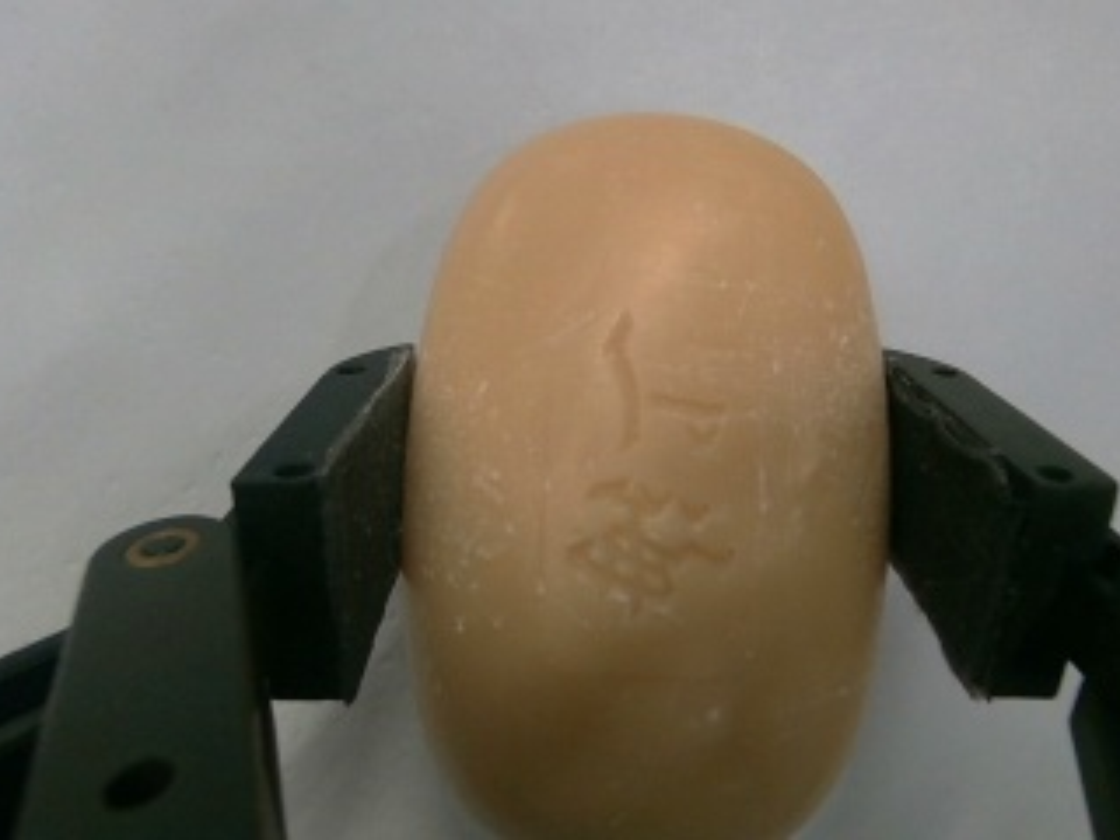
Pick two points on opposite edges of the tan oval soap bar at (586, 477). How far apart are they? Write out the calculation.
Actual size: about 5.6 cm
Edges: (407, 477), (883, 477)
Size in pixels = 883 - 407 = 476 px
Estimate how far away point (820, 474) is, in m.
0.083
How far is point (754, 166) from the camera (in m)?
0.093
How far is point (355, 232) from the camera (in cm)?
11.9
